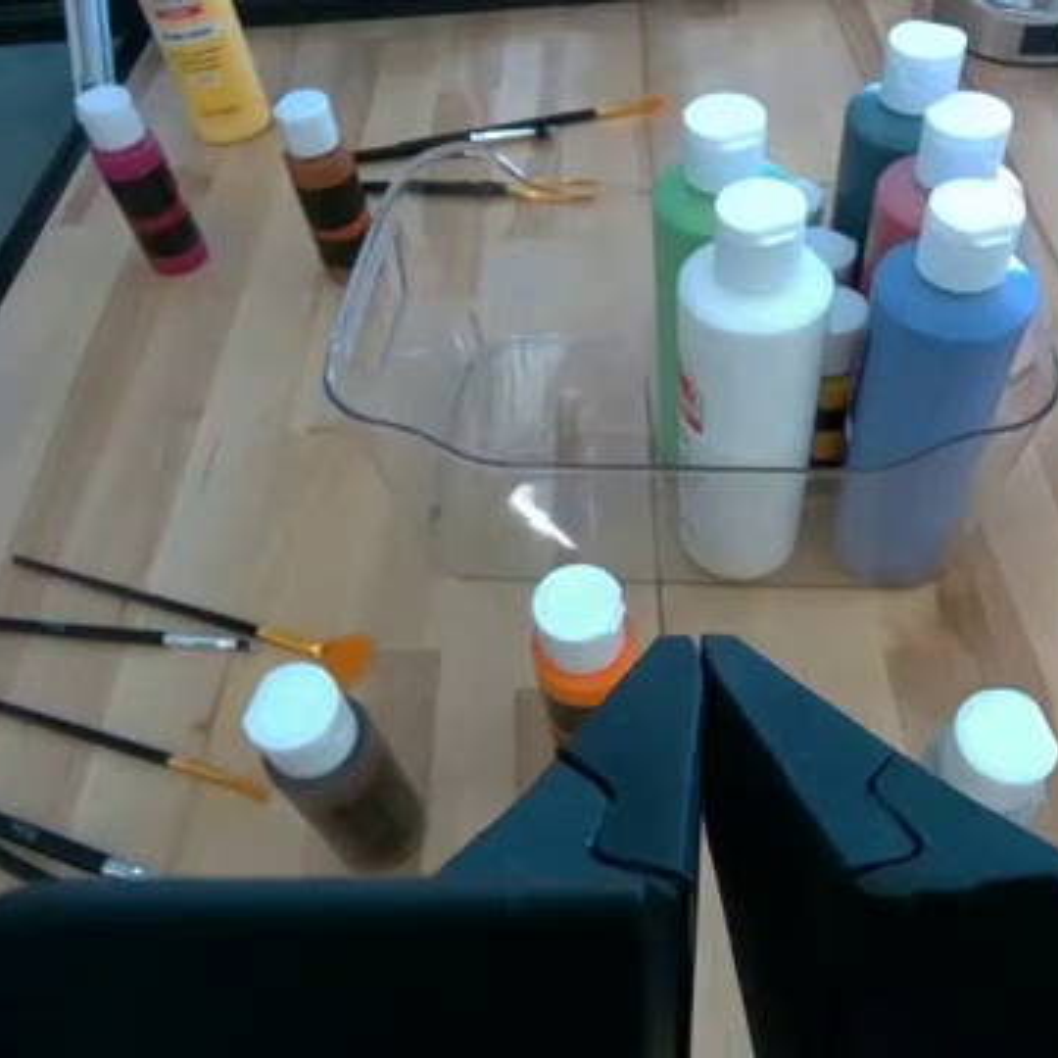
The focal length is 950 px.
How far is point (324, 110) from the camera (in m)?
0.457
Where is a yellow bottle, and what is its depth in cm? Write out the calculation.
Pixel: (210, 60)
Opposite edges: (173, 78), (248, 51)
Size in pixels = √((248 − 173)² + (78 − 51)²) = 80 px
Physical size ≈ 4.9 cm
Distance from the camera = focal length × physical size ÷ size in pixels = 950 × 4.9 ÷ 80 = 58.2 cm
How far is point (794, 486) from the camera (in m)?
0.329
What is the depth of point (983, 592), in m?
0.388
